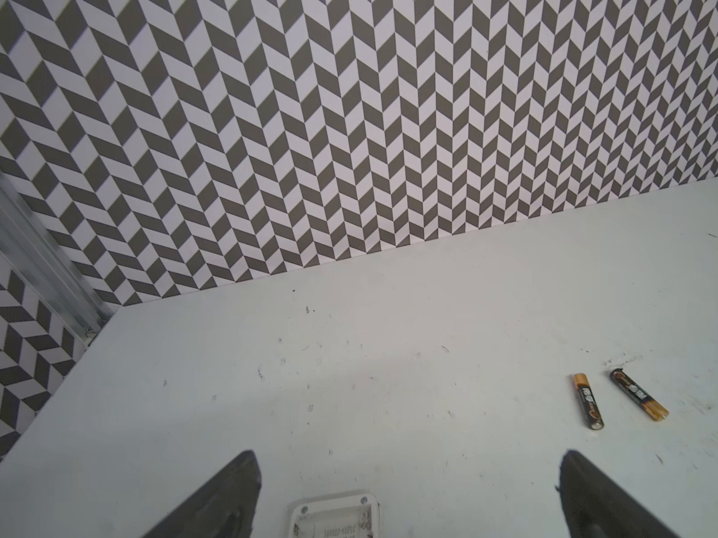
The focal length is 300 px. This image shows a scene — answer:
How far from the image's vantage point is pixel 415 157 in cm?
45.5

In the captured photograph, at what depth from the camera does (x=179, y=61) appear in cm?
38.1

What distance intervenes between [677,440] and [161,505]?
367mm

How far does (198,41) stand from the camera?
0.37m

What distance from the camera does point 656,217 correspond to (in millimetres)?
426

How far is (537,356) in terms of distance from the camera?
0.26m

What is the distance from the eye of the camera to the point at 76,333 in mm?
435

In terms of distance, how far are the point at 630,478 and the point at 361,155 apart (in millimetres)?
428

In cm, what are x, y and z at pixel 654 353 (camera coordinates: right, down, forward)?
(26.8, 7.1, 23.6)

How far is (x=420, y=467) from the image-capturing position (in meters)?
0.20

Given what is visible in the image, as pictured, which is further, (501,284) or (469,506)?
(501,284)

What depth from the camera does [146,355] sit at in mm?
363

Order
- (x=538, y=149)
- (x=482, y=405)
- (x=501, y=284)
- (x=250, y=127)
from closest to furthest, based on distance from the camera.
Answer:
(x=482, y=405), (x=501, y=284), (x=250, y=127), (x=538, y=149)

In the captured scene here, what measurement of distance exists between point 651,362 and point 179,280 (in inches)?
22.79

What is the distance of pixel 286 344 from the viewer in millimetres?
336

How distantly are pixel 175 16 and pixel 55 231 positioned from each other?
28.2 cm

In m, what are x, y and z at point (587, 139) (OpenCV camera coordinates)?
(0.383, -0.204, 0.474)

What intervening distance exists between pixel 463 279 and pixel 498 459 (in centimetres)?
21.9

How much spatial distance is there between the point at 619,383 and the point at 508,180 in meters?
0.35

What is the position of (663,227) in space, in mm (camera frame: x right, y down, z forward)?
(453, -60, 398)

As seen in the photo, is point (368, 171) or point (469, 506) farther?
point (368, 171)

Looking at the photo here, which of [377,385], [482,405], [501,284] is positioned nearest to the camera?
[482,405]

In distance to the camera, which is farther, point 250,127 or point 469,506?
point 250,127
